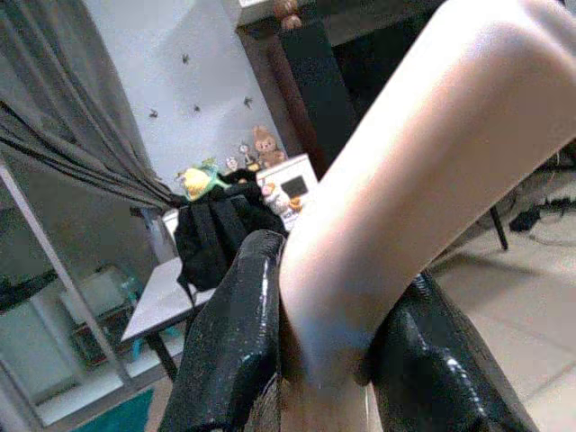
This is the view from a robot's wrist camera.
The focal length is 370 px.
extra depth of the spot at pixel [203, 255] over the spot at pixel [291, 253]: 82.1 cm
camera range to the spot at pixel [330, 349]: 6.7 cm
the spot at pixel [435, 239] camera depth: 5.9 cm
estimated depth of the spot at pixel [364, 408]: 8.4 cm
